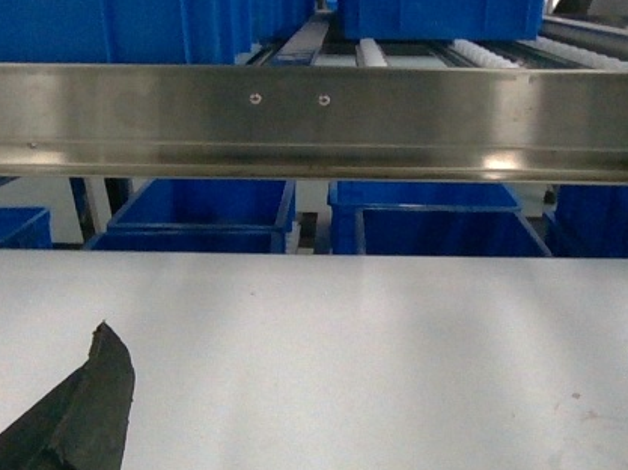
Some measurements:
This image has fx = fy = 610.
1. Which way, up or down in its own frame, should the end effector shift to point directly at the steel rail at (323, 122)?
down
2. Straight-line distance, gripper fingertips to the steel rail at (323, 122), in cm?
44.1
